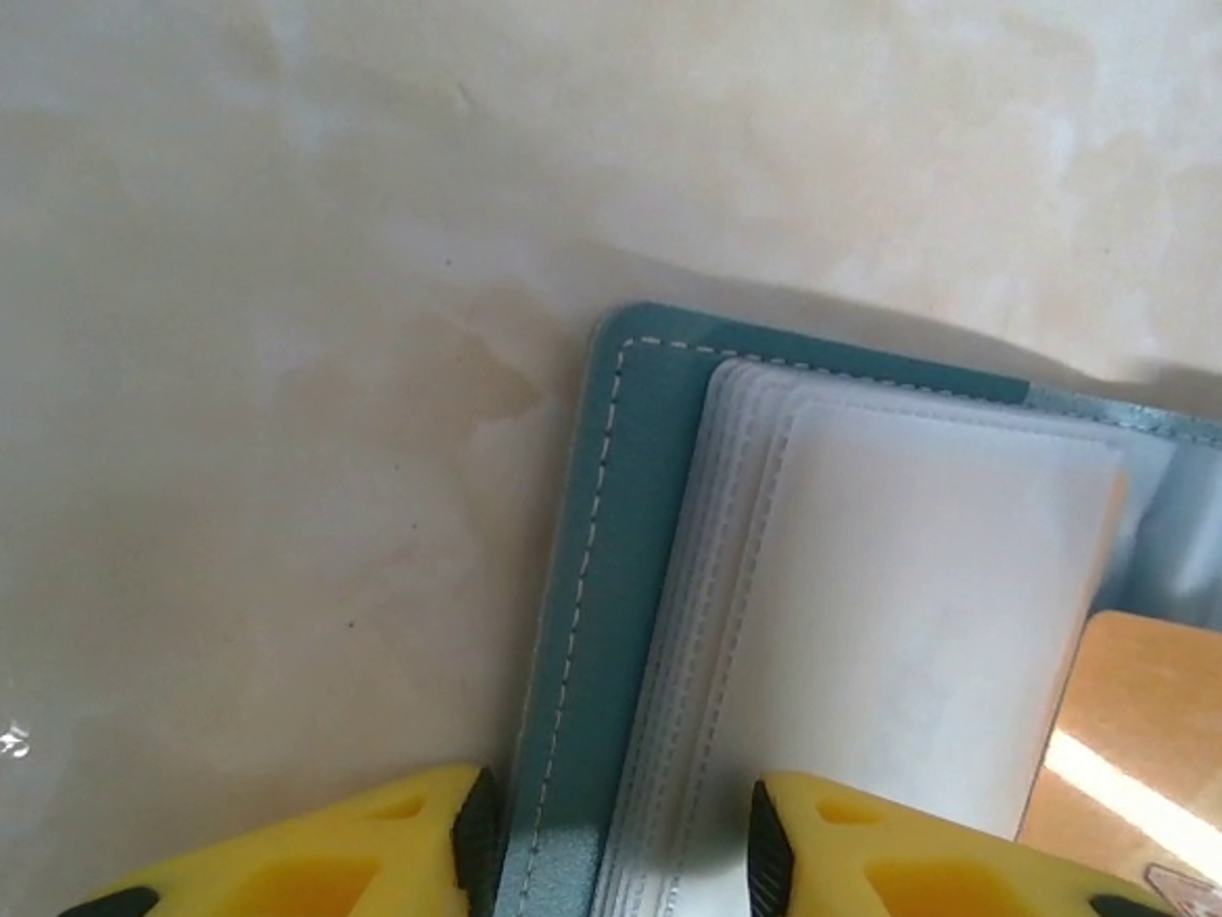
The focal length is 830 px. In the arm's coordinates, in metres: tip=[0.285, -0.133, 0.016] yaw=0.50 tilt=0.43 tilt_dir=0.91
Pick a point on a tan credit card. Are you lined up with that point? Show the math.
Tan credit card: at (1164, 788)
Where the gripper would land: (622, 808)
Gap right in the picture ~ 0.071 m
Gap up in the picture ~ -0.007 m (measured in the arm's xy plane; from this camera angle, the point appears above the landing spot)
Picture right, in the arm's axes = (cos(yaw), sin(yaw)) = (cos(0.50), sin(0.50)) = (0.878, 0.479)
Picture up, in the arm's axes = (-sin(yaw), cos(yaw)) = (-0.479, 0.878)
Move = gap right * picture right + gap up * picture up = 0.071 * (0.878, 0.479) + (-0.007) * (-0.479, 0.878) = (0.066, 0.028) m
Target = tip + move = (0.285, -0.133) + (0.066, 0.028) = (0.351, -0.105) m
Distance to move = sqrt(0.066**2 + 0.028**2) = 0.072 m
Lined up (within 0.02 m)? 0.072 >= 0.02, so no
